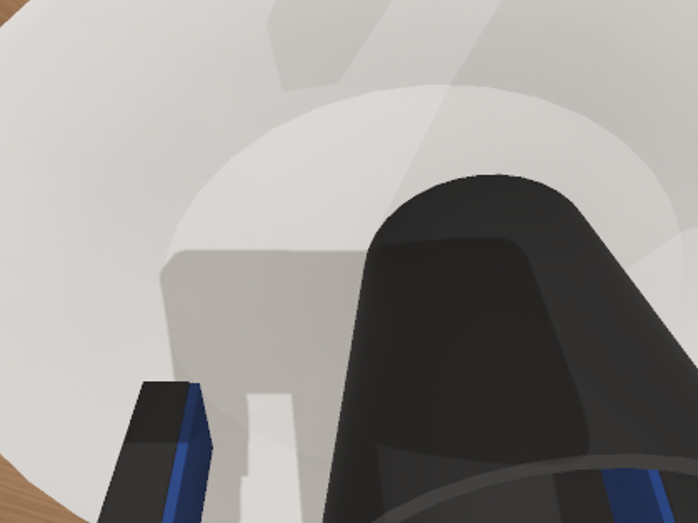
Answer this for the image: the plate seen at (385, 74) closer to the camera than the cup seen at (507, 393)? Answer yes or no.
No.
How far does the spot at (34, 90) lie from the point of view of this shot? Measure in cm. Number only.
13.2
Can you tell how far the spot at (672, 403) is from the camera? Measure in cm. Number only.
10.5
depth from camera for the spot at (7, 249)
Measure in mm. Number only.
158
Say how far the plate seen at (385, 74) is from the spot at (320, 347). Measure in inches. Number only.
3.1
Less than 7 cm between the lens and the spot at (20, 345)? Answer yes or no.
No.
